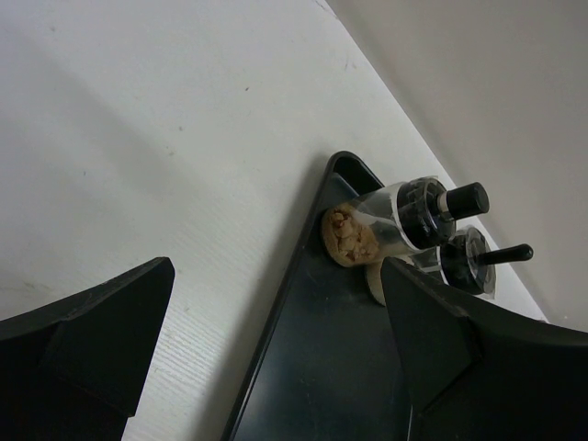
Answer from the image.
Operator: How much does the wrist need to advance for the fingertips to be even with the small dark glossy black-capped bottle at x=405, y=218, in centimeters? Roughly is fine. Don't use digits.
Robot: ten centimetres
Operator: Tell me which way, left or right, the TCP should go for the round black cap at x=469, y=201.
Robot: right
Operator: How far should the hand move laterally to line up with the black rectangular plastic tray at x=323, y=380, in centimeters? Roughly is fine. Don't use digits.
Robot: right four centimetres
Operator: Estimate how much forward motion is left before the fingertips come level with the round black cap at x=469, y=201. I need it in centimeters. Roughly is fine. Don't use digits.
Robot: ten centimetres
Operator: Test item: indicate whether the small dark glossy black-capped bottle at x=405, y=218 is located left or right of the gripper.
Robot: right
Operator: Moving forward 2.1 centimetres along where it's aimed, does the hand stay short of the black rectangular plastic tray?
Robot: nope
